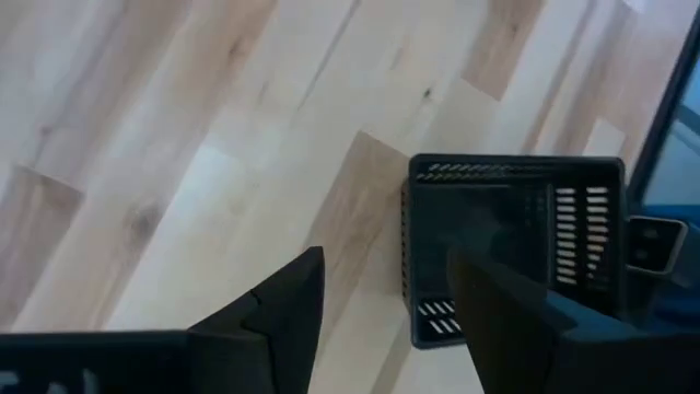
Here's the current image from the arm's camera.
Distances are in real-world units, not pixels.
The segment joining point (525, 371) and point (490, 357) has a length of 1.4 centimetres.
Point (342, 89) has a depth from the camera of 25.0 centimetres.
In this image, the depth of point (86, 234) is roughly 21.3 centimetres.
